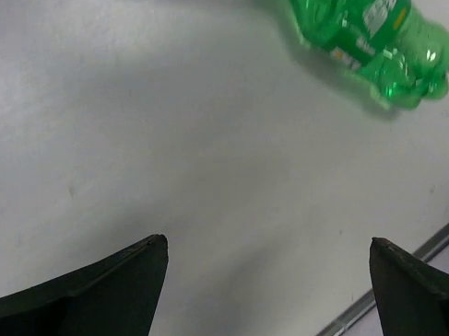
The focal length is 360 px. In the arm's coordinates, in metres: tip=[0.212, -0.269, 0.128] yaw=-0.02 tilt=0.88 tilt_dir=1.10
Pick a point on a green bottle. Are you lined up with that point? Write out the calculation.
Green bottle: at (365, 22)
Where the gripper would land if it went straight down: (195, 210)
Error right in the image ≈ 0.093 m
Error up in the image ≈ 0.121 m
Image right, in the arm's axes = (cos(yaw), sin(yaw)) = (cos(-0.02), sin(-0.02)) = (1.000, -0.020)
Image up, in the arm's axes = (-sin(yaw), cos(yaw)) = (0.020, 1.000)
Move = error right × image right + error up × image up = 0.093 × (1.000, -0.020) + 0.121 × (0.020, 1.000) = (0.095, 0.119) m
New position = tip + move = (0.212, -0.269) + (0.095, 0.119) = (0.307, -0.150) m
Distance to move = √(0.095² + 0.119²) = 0.152 m
Lined up (within 0.02 m)? 0.152 ≥ 0.02, so no
